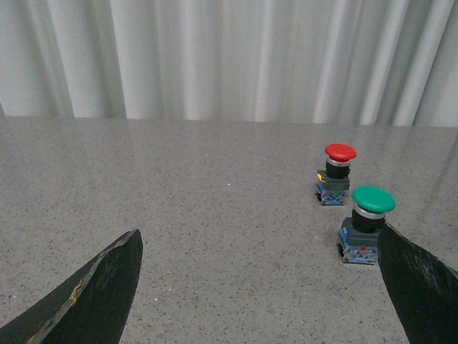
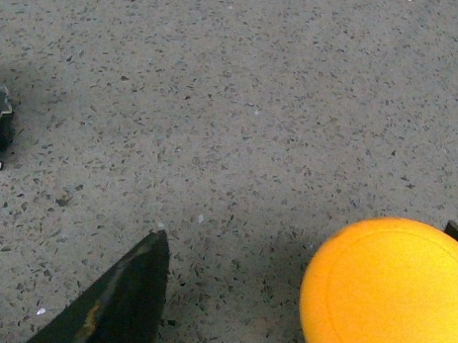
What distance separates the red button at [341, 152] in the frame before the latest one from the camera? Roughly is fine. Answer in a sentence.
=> From where the picture was taken, the red button at [341, 152] in the frame before the latest one is about 34 centimeters away.
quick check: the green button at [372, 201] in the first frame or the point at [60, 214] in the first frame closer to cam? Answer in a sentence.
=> Of the green button at [372, 201] in the first frame and the point at [60, 214] in the first frame, the shallower in depth is the green button at [372, 201] in the first frame.
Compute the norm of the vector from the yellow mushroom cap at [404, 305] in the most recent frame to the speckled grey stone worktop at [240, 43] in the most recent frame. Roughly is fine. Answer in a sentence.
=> The distance of the yellow mushroom cap at [404, 305] in the most recent frame from the speckled grey stone worktop at [240, 43] in the most recent frame is about 16 centimeters.
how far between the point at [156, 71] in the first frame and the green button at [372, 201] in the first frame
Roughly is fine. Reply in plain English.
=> Straight-line distance, the point at [156, 71] in the first frame to the green button at [372, 201] in the first frame: 54 centimeters.
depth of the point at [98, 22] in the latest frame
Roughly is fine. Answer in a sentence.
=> The z-distance from the camera to the point at [98, 22] in the latest frame is 20 centimeters.
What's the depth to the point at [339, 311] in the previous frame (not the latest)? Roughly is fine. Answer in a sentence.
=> From where the picture was taken, the point at [339, 311] in the previous frame (not the latest) is about 24 centimeters away.
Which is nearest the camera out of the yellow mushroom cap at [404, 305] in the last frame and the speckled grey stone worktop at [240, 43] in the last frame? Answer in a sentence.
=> The nearer to the camera, of the yellow mushroom cap at [404, 305] in the last frame and the speckled grey stone worktop at [240, 43] in the last frame, is the yellow mushroom cap.
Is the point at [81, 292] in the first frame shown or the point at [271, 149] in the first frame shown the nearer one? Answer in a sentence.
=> Between the point at [81, 292] in the first frame shown and the point at [271, 149] in the first frame shown, the one that comes first in depth is the point at [81, 292] in the first frame shown.
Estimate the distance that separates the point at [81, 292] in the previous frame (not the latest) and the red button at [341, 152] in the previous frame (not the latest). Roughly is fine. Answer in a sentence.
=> From the point at [81, 292] in the previous frame (not the latest) to the red button at [341, 152] in the previous frame (not the latest) it is 33 centimeters.
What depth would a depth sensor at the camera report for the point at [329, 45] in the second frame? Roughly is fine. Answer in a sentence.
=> From where the picture was taken, the point at [329, 45] in the second frame is about 21 centimeters away.
